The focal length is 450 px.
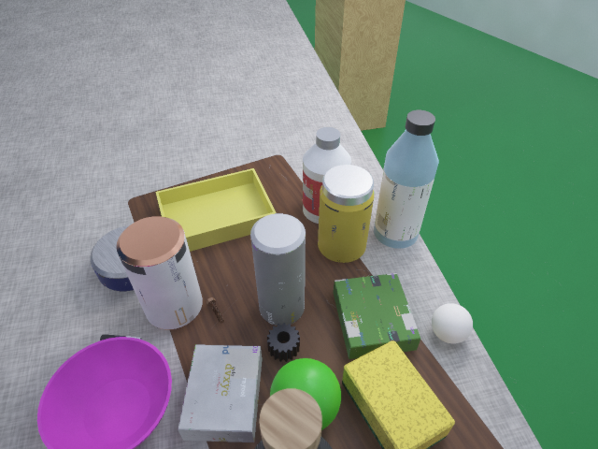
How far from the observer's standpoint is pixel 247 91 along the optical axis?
2.866ft

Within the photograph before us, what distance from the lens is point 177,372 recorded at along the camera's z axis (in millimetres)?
476

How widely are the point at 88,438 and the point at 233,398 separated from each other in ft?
0.462

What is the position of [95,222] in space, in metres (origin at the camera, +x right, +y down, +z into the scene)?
(-0.283, -0.003, 0.630)

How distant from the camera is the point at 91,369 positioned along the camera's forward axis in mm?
459

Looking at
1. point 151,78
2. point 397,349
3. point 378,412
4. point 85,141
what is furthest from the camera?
point 151,78

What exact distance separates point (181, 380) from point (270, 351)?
0.096m

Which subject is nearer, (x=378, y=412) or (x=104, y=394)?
(x=378, y=412)

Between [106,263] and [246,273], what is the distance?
166mm

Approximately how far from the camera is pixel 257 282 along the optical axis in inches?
18.72

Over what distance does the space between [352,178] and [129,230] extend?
0.246m

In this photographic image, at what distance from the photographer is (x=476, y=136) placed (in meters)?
2.088

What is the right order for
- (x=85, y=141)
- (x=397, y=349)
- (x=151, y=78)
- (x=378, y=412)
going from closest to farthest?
(x=378, y=412), (x=397, y=349), (x=85, y=141), (x=151, y=78)

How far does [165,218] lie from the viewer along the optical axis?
46.3 cm

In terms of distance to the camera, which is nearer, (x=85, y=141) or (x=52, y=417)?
(x=52, y=417)

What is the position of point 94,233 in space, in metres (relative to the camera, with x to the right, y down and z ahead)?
(-0.278, 0.012, 0.615)

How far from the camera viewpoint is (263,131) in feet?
2.560

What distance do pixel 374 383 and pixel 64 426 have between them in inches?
11.53

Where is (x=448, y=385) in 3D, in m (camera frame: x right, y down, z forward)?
(0.154, 0.166, 0.465)

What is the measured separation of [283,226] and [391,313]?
161 mm

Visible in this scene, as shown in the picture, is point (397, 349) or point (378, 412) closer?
point (378, 412)

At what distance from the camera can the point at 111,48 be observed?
3.290 feet

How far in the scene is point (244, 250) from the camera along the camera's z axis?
0.593 meters
